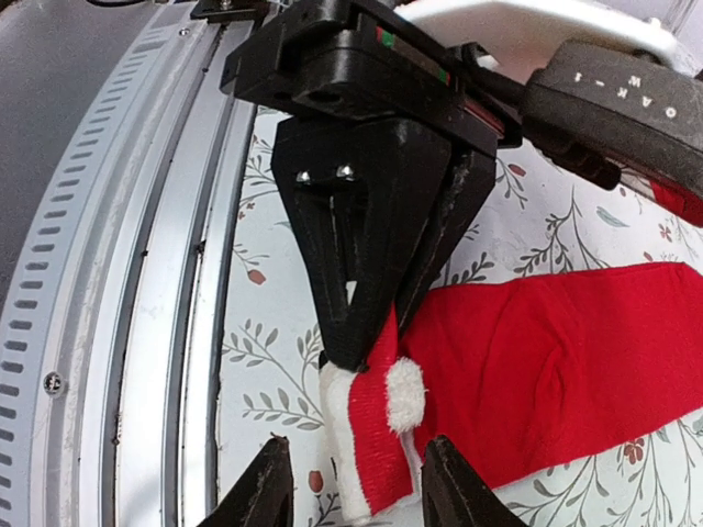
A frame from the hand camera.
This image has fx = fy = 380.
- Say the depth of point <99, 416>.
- 122 mm
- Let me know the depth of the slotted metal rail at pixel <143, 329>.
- 142 mm
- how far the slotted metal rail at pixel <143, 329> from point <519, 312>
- 161 mm
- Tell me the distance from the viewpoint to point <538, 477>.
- 123 mm
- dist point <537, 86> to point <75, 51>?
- 388 mm
